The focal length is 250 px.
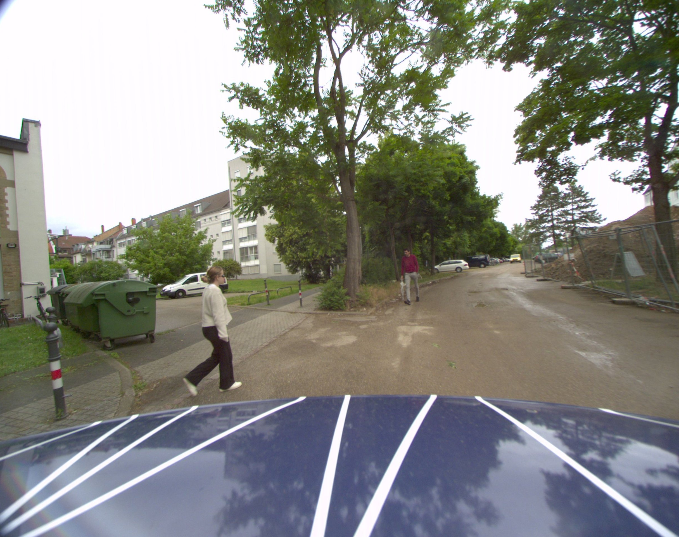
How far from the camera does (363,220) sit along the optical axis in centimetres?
1171

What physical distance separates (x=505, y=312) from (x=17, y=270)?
1884 cm

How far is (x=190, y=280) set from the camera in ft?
72.5

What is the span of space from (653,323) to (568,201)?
64.7 m

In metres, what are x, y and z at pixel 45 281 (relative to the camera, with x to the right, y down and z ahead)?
(-13.07, 0.59, 11.81)

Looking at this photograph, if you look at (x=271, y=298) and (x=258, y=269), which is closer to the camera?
(x=271, y=298)

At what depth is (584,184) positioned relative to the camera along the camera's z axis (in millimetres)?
51647

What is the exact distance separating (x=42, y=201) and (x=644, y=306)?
2177 cm

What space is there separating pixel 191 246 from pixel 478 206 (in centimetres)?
2745

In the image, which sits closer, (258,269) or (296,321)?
(296,321)

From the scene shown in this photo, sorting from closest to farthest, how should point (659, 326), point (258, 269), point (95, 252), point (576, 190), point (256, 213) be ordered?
1. point (659, 326)
2. point (256, 213)
3. point (258, 269)
4. point (576, 190)
5. point (95, 252)

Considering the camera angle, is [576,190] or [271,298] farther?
[576,190]

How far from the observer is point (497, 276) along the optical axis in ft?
58.8

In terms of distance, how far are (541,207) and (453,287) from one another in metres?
60.0

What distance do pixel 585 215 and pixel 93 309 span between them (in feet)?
233

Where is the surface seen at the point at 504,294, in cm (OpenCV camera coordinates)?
(681, 106, 1026)

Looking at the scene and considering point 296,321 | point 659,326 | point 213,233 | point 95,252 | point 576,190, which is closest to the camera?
point 659,326

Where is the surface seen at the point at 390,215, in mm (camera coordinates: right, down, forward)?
(3262, -3350, 15982)

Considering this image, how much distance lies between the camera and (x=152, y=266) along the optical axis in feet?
82.3

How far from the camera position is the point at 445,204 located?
1749 cm

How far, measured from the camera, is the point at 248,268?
4076 cm

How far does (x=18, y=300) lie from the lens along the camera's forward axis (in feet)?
37.0

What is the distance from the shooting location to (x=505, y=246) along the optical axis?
7043 cm
